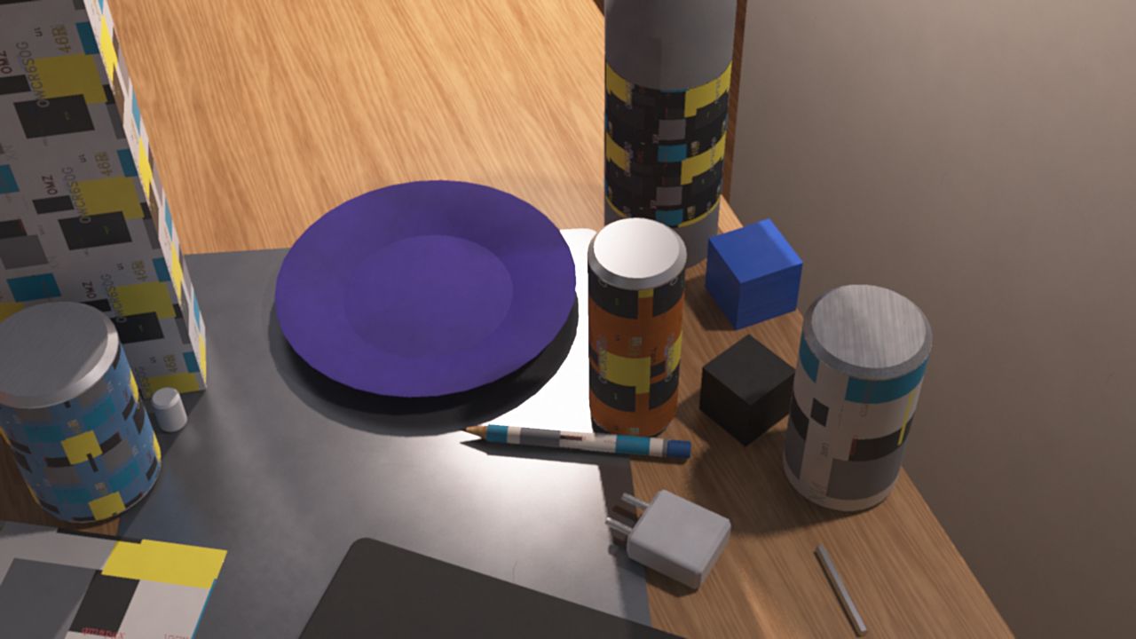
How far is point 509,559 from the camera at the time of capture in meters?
0.787

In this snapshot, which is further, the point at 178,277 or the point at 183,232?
the point at 183,232

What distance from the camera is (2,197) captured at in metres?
0.740

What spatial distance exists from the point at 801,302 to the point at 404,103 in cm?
63.0

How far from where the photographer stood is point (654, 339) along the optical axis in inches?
30.57

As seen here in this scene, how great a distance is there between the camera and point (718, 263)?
0.894m

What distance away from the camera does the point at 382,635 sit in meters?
0.742

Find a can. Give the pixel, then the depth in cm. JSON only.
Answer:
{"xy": [855, 395], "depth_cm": 72.9}

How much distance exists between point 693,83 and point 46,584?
455 mm

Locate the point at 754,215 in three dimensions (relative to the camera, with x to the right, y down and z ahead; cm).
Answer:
(21.0, -11.7, 161.0)

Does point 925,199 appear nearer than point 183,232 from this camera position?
No

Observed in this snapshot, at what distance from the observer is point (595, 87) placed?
42.12 inches

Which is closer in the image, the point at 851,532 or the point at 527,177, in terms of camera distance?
the point at 851,532

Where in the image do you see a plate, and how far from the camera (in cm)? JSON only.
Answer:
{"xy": [425, 287], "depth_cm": 92.3}

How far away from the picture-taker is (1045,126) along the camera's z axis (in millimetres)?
1029

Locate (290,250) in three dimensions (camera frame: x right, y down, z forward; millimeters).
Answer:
(-180, -45, 931)

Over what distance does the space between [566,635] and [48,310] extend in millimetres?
326

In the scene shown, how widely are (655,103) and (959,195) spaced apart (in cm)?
43.0

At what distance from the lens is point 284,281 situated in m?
0.913
